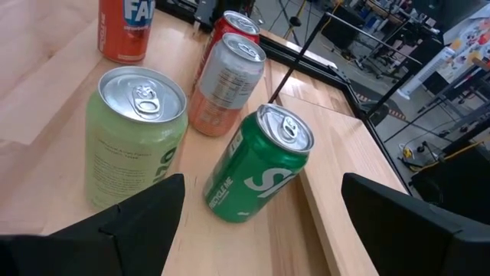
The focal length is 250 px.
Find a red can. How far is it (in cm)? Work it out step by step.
Pixel: (125, 14)
Edge pixels: (98, 31), (149, 31)
Span in the image = 149 − 98 = 51 px
Actual span ≈ 6.6 cm
Distance from the camera = focal length × actual span ÷ span in the image = 250 × 6.6 ÷ 51 = 32.4 cm
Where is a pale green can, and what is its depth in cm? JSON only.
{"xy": [136, 115], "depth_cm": 15.1}
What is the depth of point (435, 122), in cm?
361.8
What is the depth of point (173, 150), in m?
0.179
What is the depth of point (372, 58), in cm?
428.0
